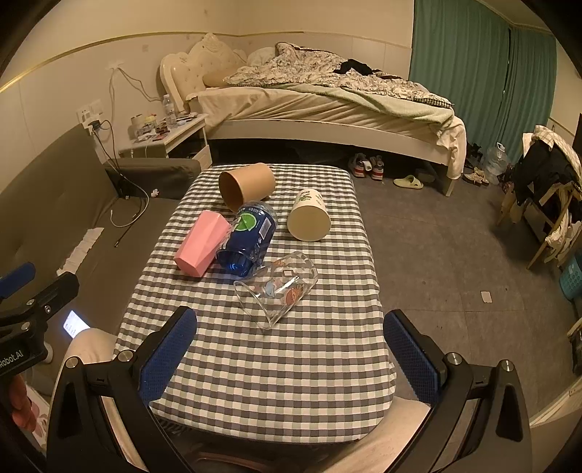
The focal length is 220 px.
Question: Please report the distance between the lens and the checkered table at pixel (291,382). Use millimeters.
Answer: The checkered table at pixel (291,382) is at a depth of 234 mm.

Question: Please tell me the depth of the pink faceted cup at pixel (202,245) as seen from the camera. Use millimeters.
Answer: Looking through the camera, the pink faceted cup at pixel (202,245) is about 319 mm away.

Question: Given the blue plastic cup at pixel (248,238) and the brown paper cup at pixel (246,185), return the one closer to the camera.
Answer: Of the two, the blue plastic cup at pixel (248,238) and the brown paper cup at pixel (246,185), the one nearest the camera is the blue plastic cup.

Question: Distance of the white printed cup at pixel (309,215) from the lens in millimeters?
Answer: Relative to the camera, the white printed cup at pixel (309,215) sits at a depth of 356 mm.

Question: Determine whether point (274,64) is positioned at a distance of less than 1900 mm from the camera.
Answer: yes

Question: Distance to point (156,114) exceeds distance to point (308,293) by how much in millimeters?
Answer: The depth gap between point (308,293) and the farther point (156,114) is 845 mm.

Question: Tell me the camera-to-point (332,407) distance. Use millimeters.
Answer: Point (332,407) is at a depth of 210 mm.

